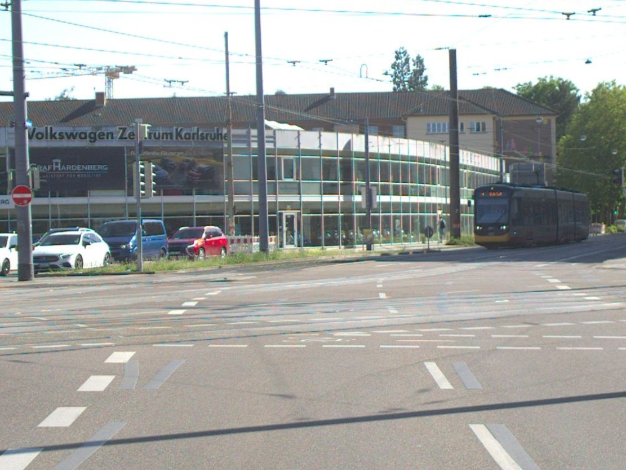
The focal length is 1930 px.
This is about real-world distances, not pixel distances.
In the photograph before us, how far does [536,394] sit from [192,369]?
4.07 metres

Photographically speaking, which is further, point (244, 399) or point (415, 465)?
point (244, 399)

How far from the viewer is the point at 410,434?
578 inches

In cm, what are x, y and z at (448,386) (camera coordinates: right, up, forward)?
(131, -145, 1866)

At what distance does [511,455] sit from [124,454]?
8.83 ft

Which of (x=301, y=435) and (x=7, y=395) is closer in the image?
(x=301, y=435)

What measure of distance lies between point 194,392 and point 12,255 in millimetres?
48194

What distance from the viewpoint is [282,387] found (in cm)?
1841

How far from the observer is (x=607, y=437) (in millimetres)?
14531

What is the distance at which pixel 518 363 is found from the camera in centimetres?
2126

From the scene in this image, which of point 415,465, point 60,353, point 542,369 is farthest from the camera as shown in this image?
point 60,353

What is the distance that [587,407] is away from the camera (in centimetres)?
1678

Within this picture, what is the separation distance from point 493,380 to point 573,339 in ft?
18.0

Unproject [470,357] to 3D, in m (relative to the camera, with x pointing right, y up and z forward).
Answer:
(1.79, -1.38, 21.96)

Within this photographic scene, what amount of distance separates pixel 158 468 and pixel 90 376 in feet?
22.7

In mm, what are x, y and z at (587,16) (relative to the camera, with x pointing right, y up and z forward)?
(5440, 4293, 38408)

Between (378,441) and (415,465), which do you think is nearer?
(415,465)

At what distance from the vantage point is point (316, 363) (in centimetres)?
2090

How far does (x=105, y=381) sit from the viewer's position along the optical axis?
18.9m

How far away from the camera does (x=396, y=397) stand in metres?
17.5

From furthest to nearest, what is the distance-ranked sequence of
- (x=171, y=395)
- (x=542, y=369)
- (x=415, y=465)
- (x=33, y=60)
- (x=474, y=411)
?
(x=33, y=60) > (x=542, y=369) > (x=171, y=395) > (x=474, y=411) > (x=415, y=465)

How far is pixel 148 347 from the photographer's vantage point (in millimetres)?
23020

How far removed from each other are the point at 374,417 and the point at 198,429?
1.63 meters
